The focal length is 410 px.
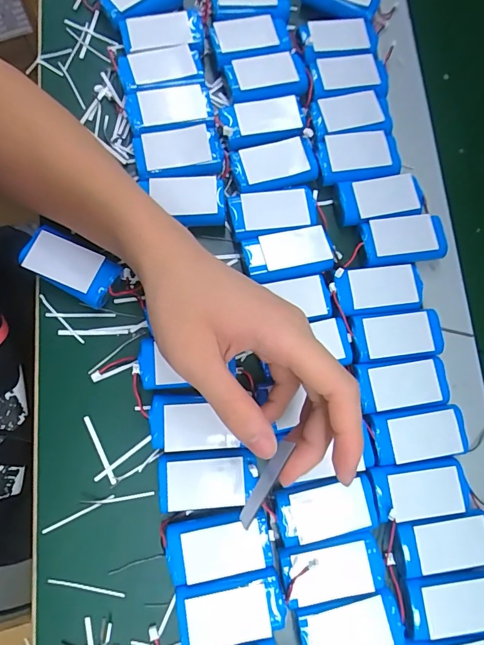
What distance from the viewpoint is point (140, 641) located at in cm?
26.4

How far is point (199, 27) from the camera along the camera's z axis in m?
0.33

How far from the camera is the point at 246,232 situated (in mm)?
310

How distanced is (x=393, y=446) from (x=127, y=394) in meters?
0.19

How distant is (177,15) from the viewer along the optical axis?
1.099 feet

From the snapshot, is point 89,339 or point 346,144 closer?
point 89,339

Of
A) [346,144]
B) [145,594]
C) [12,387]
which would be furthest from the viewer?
[12,387]

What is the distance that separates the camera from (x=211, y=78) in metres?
0.36

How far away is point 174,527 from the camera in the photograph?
0.27 m

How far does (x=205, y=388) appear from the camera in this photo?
0.20m

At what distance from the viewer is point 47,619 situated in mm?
262

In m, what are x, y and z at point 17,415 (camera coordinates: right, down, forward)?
(-0.207, 0.086, 0.373)

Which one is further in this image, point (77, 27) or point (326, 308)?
point (77, 27)

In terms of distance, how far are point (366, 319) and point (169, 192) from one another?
0.17 metres

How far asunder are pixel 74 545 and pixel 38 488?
0.148 ft

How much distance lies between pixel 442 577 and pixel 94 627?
0.756 ft

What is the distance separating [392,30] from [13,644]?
1.03 metres

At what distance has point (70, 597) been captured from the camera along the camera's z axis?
10.47 inches

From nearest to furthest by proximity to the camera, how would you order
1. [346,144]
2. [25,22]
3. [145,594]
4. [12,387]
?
[145,594] → [346,144] → [12,387] → [25,22]

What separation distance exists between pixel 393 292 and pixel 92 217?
0.711 feet

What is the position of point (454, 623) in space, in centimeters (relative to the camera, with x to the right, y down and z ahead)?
(13.9, 19.6, 26.5)

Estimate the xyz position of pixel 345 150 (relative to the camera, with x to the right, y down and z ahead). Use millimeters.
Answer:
(86, -143, 337)

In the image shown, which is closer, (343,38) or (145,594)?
(145,594)
